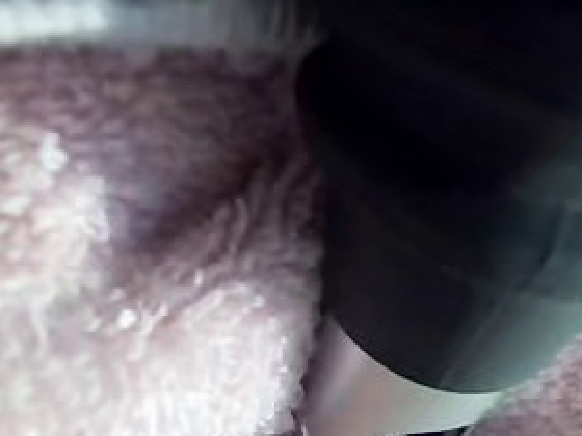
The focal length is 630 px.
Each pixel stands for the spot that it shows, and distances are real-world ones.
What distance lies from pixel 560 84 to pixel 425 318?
29 millimetres

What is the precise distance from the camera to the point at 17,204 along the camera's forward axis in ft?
0.249

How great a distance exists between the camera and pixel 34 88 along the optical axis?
0.078 m

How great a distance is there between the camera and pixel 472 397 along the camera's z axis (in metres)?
0.068

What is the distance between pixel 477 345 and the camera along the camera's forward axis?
0.070 metres

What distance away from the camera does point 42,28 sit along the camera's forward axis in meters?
0.078

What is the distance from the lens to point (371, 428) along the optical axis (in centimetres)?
7.2

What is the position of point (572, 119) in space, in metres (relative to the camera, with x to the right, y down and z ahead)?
(0.026, -0.009, 0.057)

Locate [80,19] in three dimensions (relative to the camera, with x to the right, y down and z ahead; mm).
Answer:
(-26, -24, 79)

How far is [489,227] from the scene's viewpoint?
2.59 inches

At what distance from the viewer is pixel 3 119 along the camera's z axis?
0.077 metres

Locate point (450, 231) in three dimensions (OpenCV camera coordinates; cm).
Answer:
(1.7, 0.2, 6.7)

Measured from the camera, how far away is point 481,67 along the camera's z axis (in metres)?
0.060

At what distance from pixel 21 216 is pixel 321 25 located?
43mm
